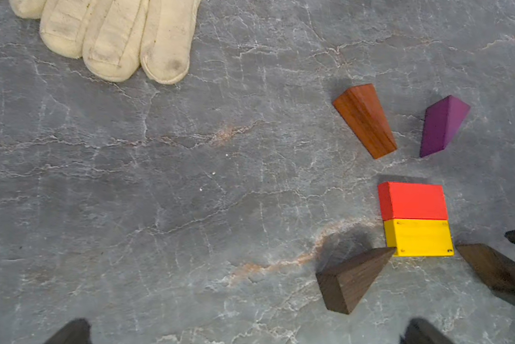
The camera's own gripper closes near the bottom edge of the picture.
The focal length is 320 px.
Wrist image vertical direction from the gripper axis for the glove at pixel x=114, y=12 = up
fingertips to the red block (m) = 0.234
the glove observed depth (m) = 0.249
